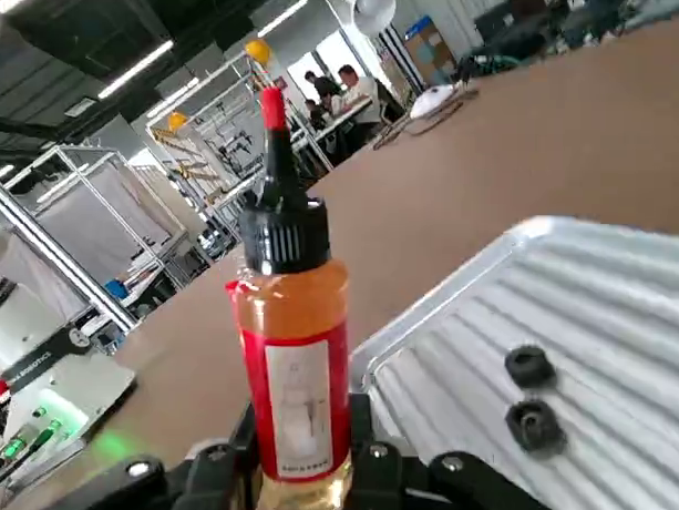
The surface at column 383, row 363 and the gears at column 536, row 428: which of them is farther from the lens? The surface at column 383, row 363.
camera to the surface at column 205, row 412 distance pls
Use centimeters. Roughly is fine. 45 cm.
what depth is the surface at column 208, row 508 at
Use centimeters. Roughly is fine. 8 cm.
